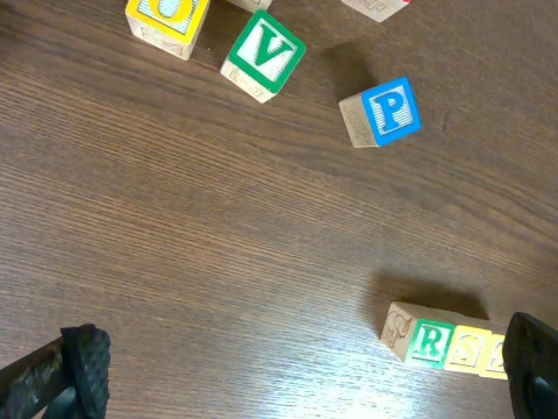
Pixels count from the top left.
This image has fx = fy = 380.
measured depth of the point at [171, 98]: 20 cm.
farther item, the point at [507, 161] vs the point at [181, 332]: The point at [507, 161].
measured distance the point at [507, 161] to the point at [98, 48]: 27 cm.
further back: the point at [498, 382] or the point at [305, 19]: The point at [498, 382].
range to the point at [98, 48]: 19 cm.
Euclidean distance the point at [171, 98] to the point at [498, 382]: 32 cm.
the point at [183, 265] distance from lens: 22 cm.
